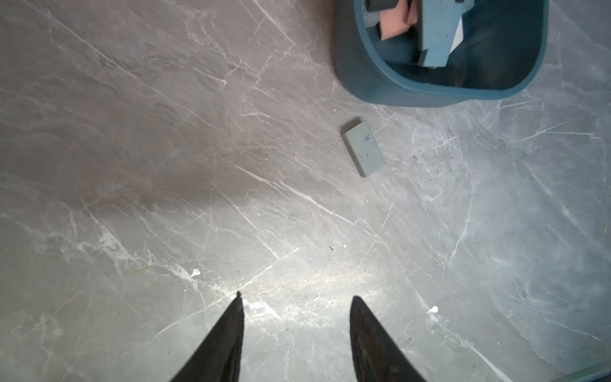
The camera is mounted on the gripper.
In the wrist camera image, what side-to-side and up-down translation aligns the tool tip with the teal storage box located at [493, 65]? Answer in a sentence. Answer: Translate 17.8 cm right and 9.3 cm up.
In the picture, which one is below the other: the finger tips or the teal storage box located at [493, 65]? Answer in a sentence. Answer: The finger tips appear below the teal storage box located at [493, 65] in the picture.
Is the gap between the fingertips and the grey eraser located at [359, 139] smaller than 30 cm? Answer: Yes
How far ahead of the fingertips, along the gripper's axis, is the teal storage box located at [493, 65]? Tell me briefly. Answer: 15.9 cm ahead.
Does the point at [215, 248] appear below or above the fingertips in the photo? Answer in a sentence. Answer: The point at [215, 248] appears above the fingertips in the photo.
